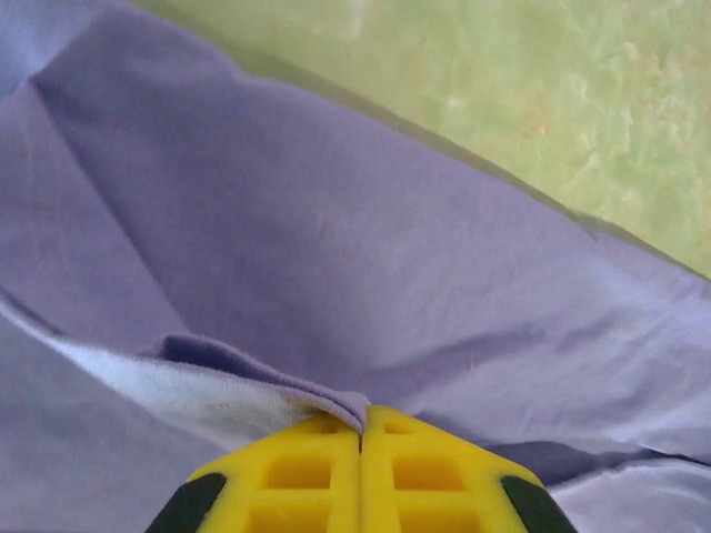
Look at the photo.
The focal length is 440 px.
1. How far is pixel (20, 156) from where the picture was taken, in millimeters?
roughly 121 mm
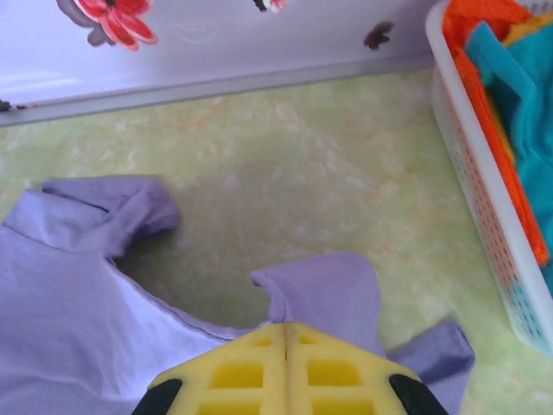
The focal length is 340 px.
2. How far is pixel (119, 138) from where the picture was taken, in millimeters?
roughly 398 mm
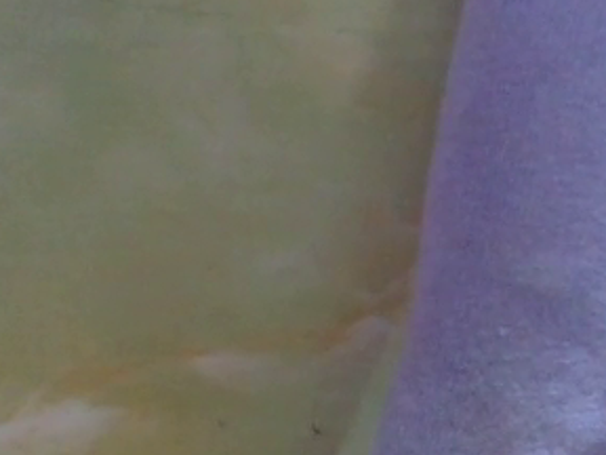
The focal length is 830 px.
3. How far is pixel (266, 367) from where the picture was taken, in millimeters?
roughly 85 mm
